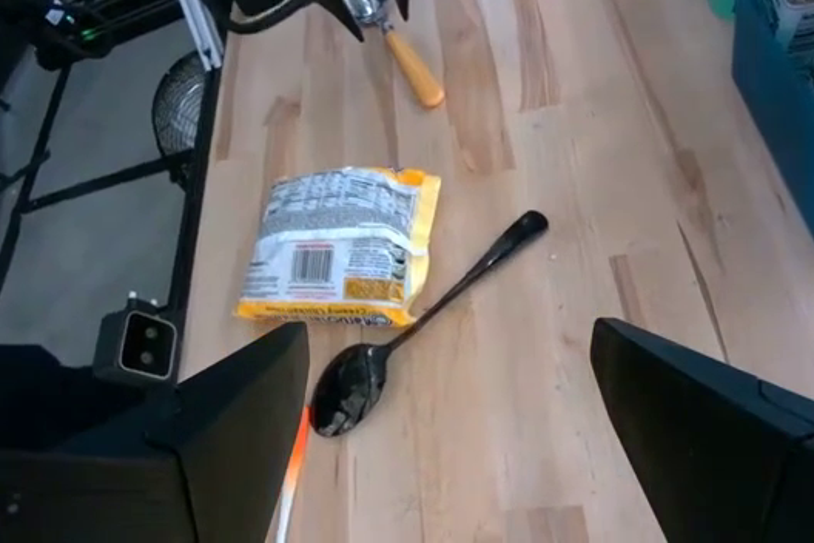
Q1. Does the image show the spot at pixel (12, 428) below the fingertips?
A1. Yes.

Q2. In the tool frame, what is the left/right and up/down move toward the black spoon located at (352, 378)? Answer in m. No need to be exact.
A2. Left by 0.05 m, down by 0.12 m.

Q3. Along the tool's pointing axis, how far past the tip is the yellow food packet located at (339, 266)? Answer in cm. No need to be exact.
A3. 21 cm.

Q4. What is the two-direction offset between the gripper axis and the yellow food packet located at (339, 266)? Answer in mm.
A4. Left by 59 mm, down by 60 mm.

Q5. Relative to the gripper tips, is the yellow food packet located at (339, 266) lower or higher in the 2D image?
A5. Higher.

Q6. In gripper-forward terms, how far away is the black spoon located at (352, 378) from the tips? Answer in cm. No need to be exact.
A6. 18 cm.

